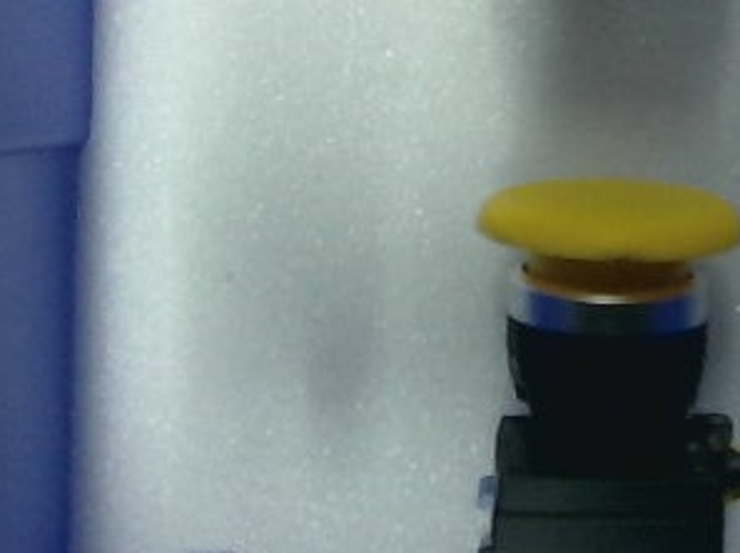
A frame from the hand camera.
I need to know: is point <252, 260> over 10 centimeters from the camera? yes
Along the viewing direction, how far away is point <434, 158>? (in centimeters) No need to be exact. I'd estimate 19 centimeters.
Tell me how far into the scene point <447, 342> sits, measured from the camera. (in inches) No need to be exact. Looks like 8 inches.
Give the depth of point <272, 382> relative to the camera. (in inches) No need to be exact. Around 8 inches.
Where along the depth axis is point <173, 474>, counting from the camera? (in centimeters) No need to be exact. Close to 20 centimeters.
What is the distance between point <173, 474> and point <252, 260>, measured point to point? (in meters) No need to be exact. It comes to 0.04 meters.
